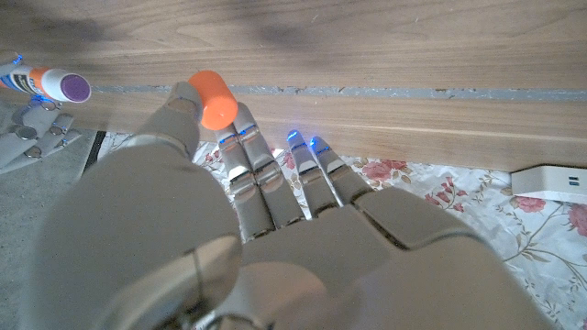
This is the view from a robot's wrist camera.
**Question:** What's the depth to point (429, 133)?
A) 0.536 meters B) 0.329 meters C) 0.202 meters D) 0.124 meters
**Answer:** B

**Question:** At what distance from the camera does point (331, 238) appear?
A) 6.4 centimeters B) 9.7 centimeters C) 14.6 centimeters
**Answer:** A

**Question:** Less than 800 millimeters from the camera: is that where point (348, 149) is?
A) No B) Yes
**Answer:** B

